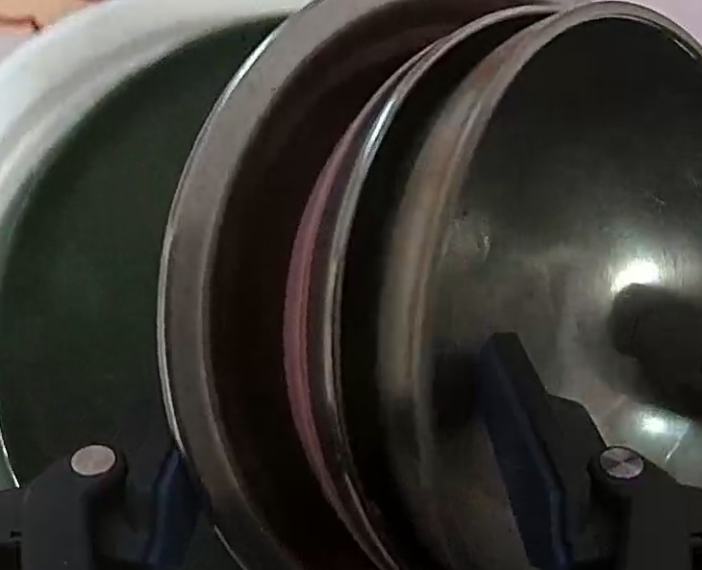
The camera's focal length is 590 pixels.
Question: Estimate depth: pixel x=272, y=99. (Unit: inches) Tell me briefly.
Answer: Somewhere near 3.6 in.

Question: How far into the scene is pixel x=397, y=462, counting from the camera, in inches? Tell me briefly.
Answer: Roughly 3.1 in.

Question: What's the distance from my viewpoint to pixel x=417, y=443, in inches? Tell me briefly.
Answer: Estimated at 3.1 in.

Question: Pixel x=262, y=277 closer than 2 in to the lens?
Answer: Nope

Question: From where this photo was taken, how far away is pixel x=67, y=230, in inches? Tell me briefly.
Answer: Maybe 4.7 in.

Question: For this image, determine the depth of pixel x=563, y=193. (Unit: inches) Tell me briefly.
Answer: It's about 4.9 in away.

